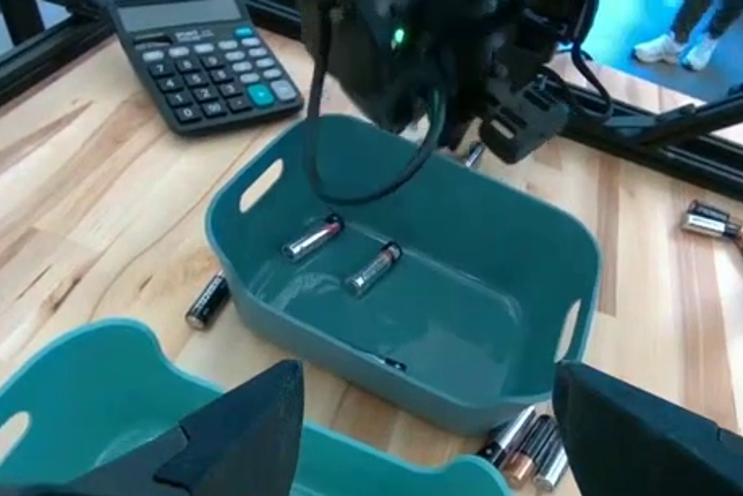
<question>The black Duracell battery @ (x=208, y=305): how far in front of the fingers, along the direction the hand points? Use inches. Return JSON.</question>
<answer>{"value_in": 7.8}</answer>
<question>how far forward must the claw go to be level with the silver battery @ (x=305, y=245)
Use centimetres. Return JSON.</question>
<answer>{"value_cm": 24.9}</answer>
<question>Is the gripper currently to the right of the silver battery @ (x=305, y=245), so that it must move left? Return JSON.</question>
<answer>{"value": true}</answer>
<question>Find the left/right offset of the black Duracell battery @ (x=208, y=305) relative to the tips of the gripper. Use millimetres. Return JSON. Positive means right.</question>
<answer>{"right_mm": -117}</answer>
